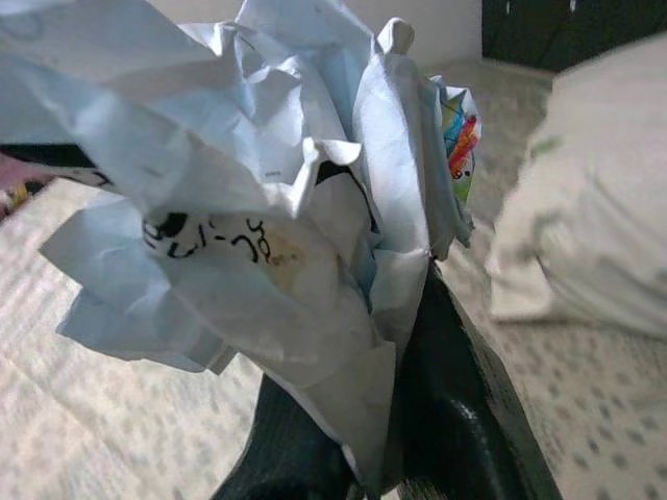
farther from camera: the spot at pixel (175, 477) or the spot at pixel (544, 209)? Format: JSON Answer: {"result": "spot at pixel (544, 209)"}
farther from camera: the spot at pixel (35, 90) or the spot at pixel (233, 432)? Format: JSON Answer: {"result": "spot at pixel (233, 432)"}
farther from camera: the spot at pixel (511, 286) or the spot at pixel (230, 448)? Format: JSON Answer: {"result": "spot at pixel (511, 286)"}
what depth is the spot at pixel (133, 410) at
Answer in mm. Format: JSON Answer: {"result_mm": 358}
